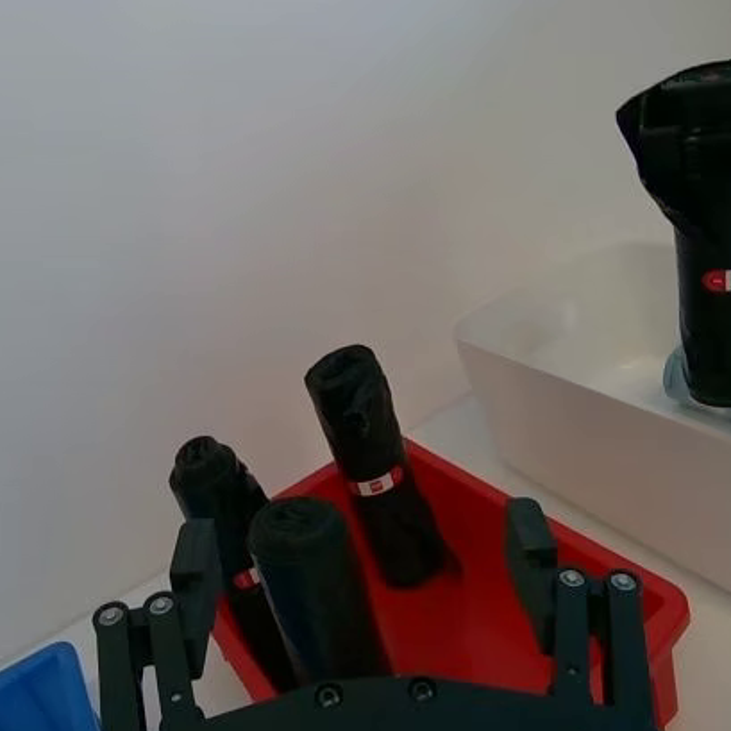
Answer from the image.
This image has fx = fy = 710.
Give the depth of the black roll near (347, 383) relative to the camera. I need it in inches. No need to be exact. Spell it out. Fifteen inches
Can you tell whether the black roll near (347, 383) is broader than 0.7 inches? Yes
